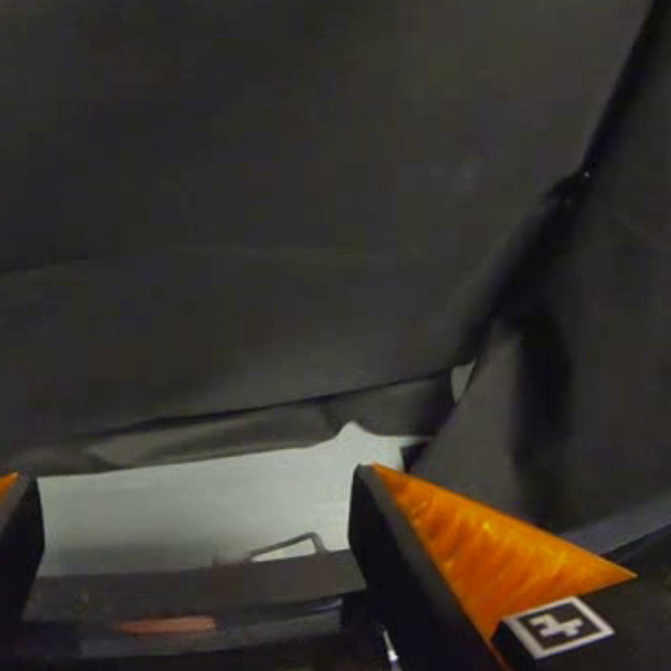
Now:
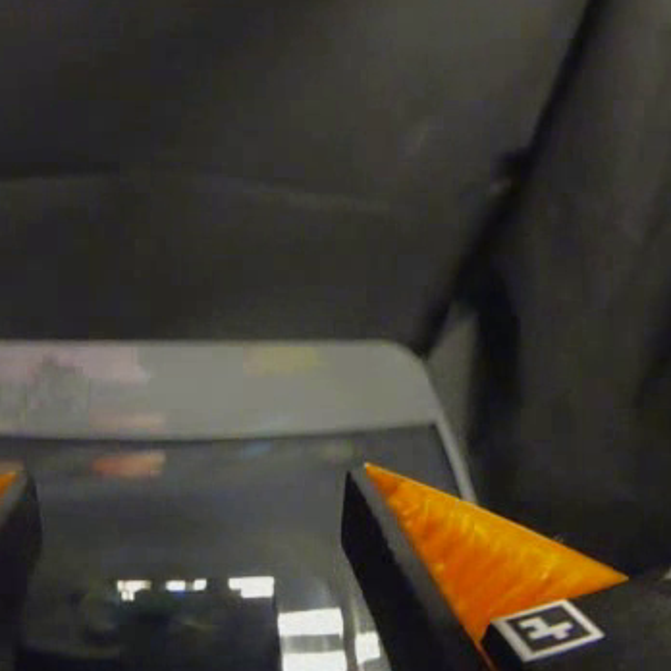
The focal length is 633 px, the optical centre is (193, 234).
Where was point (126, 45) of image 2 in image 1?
[103, 124]
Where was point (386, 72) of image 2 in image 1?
[423, 114]
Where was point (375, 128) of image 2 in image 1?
[411, 176]
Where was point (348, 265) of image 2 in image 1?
[385, 311]
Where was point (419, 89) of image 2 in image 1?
[461, 127]
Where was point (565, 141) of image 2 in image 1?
[623, 167]
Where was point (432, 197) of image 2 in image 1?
[475, 235]
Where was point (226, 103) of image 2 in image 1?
[235, 173]
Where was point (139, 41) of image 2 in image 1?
[119, 118]
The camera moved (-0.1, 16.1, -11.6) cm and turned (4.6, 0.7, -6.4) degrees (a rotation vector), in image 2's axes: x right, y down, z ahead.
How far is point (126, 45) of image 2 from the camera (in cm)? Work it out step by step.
Same point in image 1: (103, 124)
Lens distortion: too large to triangulate
Estimated depth: about 65.0 cm
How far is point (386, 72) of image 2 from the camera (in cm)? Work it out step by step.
Same point in image 1: (423, 114)
Lens distortion: too large to triangulate
Estimated depth: about 71.4 cm
